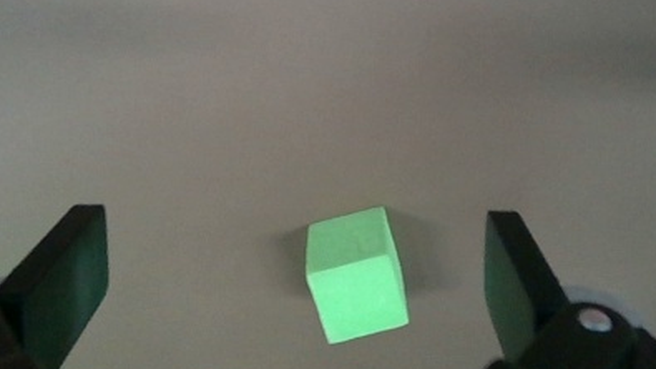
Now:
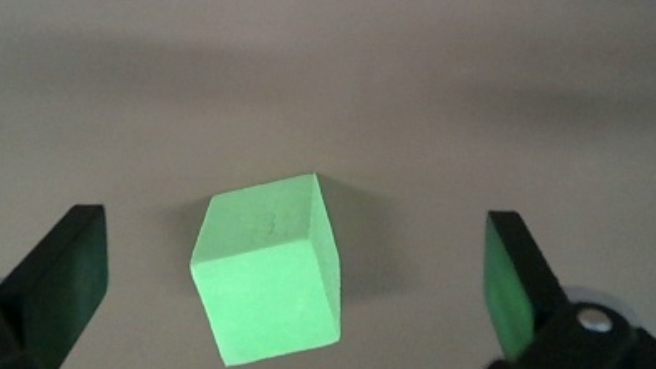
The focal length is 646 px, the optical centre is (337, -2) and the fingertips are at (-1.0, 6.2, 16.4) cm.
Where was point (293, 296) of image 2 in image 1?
[376, 293]
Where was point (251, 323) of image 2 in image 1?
[348, 313]
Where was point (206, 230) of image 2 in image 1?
[311, 249]
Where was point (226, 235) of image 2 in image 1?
[326, 253]
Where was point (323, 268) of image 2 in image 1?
[395, 273]
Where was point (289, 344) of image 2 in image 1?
[374, 327]
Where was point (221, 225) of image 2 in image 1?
[321, 246]
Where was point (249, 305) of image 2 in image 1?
[346, 300]
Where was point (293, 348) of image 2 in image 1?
[376, 329]
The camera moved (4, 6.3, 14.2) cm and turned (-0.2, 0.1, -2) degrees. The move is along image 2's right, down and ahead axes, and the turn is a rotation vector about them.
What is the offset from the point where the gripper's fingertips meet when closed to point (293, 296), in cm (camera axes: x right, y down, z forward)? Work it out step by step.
In image 1: (376, 293)
Lens distortion: small
Corrected for the turn = (376, 293) rotated by (0.2, -0.1, 2) degrees = (365, 291)
Disparity in x = 365 − 293 = 72 px
Pixels from centre = 365 − 337 = 28 px
Depth = (focal length × move right − pixels from centre × move ahead) / disparity = (646 × 4 − 28 × 14.2) / 72 = (2584 − 397.6) / 72 = 2186.4 / 72 = 30.4 cm
Right of the camera = (x − centre x) × depth / focal length = (293 − 337) × 30.4 / 646 = -2.1 cm
Down from the camera = (y − centre y) × depth / focal length = (296 − (-2)) × 30.4 / 646 = 14.0 cm
Offset = (right, down, depth) − fingertips = (-2.1, 14.0, 30.4) − (-1.0, 6.2, 16.4) = (-1.1, 7.8, 14.0) cm
Between the fingers? no
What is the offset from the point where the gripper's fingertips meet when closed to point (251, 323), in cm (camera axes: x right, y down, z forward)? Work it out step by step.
In image 1: (348, 313)
Lens distortion: small
Corrected for the turn = (348, 313) rotated by (0.2, -0.1, 2) degrees = (336, 310)
Disparity in x = 336 − 251 = 85 px
Pixels from centre = 336 − 337 = -1 px
Depth = (focal length × move right − pixels from centre × move ahead) / disparity = (646 × 4 − (-1) × 14.2) / 85 = (2584 − (-14.2)) / 85 = 2598.2 / 85 = 30.6 cm
Right of the camera = (x − centre x) × depth / focal length = (251 − 337) × 30.6 / 646 = -4.1 cm
Down from the camera = (y − centre y) × depth / focal length = (323 − (-2)) × 30.6 / 646 = 15.4 cm
Offset = (right, down, depth) − fingertips = (-4.1, 15.4, 30.6) − (-1.0, 6.2, 16.4) = (-3.1, 9.2, 14.2) cm
Between the fingers? no
